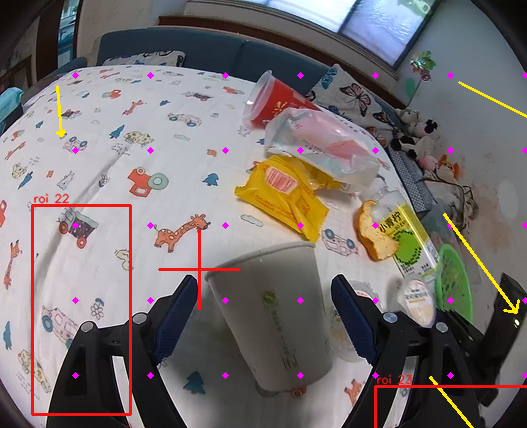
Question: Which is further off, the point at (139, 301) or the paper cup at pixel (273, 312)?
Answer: The point at (139, 301).

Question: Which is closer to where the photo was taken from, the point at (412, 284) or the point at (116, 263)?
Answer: The point at (116, 263).

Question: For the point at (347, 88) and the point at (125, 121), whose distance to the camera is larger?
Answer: The point at (347, 88).

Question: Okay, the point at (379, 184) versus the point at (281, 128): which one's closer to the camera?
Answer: The point at (281, 128).

